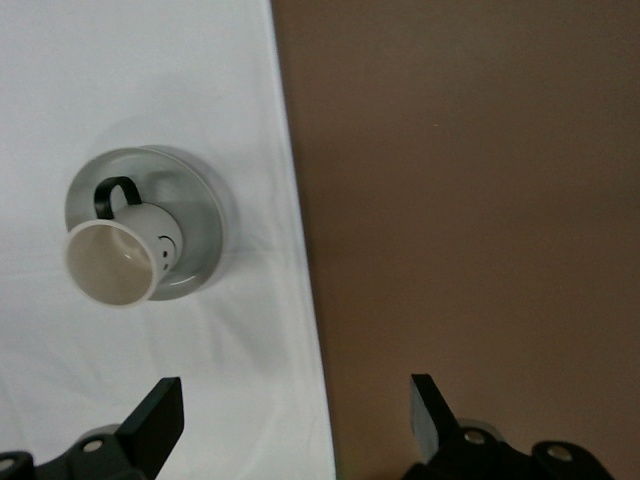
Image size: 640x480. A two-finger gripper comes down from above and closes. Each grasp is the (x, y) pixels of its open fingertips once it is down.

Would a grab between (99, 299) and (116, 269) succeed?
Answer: Yes

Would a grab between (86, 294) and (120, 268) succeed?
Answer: Yes

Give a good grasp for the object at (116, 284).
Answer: [[142, 266], [165, 305]]

